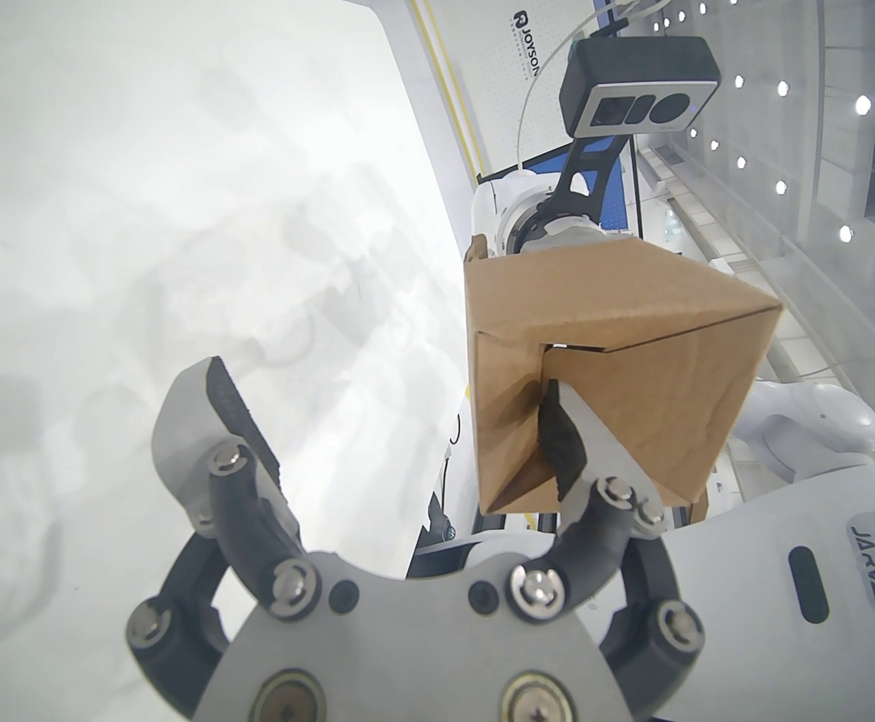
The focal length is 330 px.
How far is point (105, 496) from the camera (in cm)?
16.4
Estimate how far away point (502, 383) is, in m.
0.104
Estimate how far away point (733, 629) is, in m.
0.279
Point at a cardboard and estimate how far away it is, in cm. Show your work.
Pixel: (670, 339)
Opposite edges: (469, 374), (756, 371)
Size in the image = √((756 - 469)² + (374 - 371)²) = 287 px
True size ≈ 8.2 cm
Depth = focal length · true size / size in the image = 330 · 8.2 / 287 = 9.4 cm
